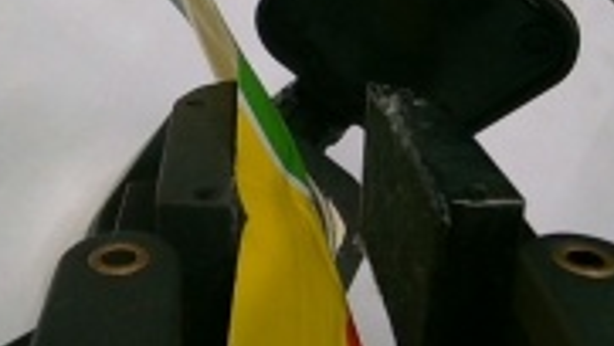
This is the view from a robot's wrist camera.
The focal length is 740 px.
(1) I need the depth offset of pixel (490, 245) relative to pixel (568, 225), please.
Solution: -31.0 cm.
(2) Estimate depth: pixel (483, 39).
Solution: 19.4 cm.
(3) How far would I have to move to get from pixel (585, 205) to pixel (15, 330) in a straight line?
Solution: 29.1 cm.
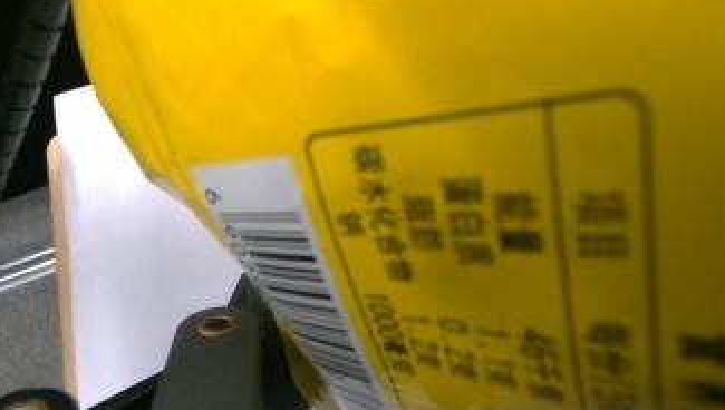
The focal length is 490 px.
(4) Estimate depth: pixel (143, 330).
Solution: 19.5 cm.
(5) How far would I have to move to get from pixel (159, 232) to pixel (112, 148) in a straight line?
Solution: 8.6 cm.
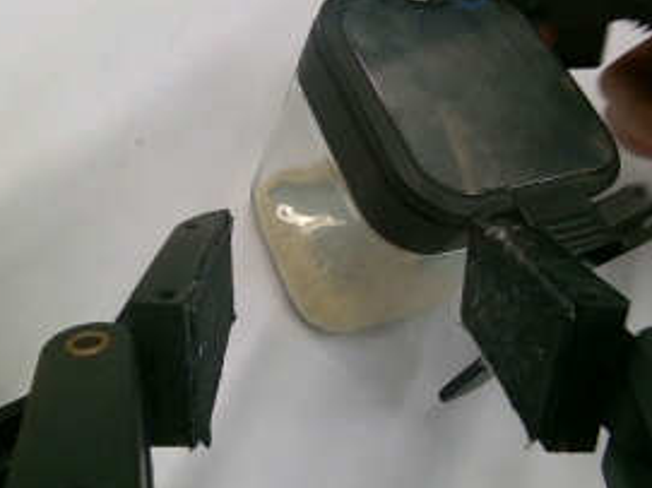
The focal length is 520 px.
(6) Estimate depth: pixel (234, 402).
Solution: 16.5 cm.
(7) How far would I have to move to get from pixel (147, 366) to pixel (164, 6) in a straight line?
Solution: 21.4 cm.
